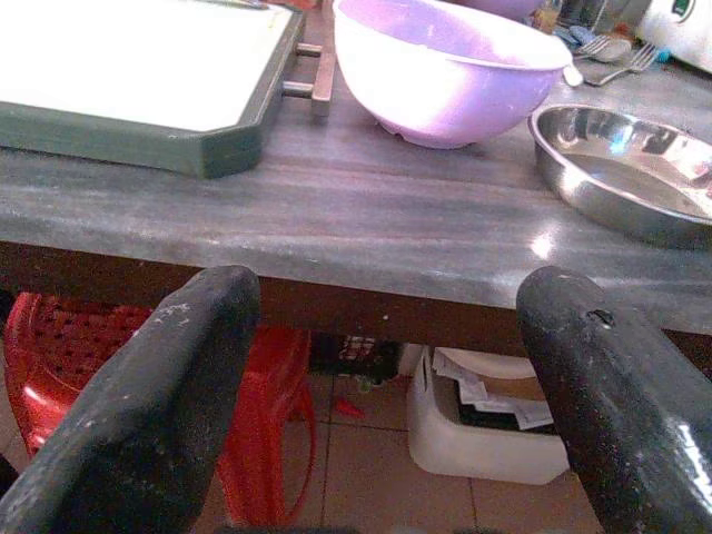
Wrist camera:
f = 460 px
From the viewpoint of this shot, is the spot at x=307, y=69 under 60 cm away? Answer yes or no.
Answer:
yes
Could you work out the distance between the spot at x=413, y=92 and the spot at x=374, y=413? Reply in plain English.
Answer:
In the real scene, the spot at x=413, y=92 and the spot at x=374, y=413 are separated by 802 mm, point to point.
